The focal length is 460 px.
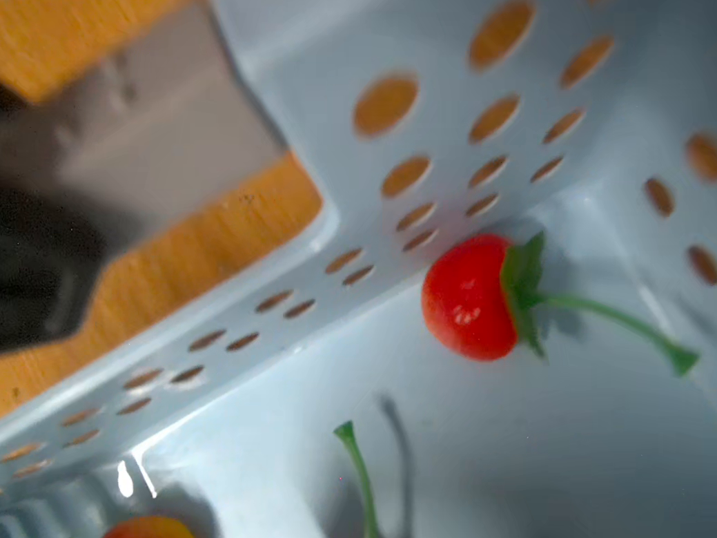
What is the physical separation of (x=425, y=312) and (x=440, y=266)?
0.011 m

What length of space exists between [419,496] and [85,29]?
0.177 metres

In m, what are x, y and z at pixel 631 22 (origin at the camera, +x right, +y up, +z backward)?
(0.036, 0.030, -0.065)

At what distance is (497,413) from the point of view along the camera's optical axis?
0.111 metres

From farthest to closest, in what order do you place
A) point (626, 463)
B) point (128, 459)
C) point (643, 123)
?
point (128, 459), point (626, 463), point (643, 123)

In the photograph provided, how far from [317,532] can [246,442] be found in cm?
2.9

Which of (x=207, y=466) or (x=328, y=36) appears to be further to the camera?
(x=207, y=466)

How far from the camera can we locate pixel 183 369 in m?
0.096

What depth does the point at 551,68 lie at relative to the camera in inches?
2.54

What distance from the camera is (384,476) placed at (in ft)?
0.372

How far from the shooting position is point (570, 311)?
11.2 cm

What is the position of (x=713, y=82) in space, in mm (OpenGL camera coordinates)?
(50, 24, -69)

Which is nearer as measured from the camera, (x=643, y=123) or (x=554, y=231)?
(x=643, y=123)

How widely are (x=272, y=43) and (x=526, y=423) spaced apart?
9.8cm

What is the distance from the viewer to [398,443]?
114mm

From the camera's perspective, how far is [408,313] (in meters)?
0.119

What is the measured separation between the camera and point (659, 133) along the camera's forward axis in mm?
83

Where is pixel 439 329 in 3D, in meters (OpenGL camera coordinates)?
(0.019, -0.014, -0.110)

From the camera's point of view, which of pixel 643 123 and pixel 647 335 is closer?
pixel 643 123

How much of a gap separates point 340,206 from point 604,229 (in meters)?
0.075

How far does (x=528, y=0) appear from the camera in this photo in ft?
0.176

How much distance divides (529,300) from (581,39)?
0.057 m

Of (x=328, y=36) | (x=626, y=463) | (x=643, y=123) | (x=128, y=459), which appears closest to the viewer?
(x=328, y=36)
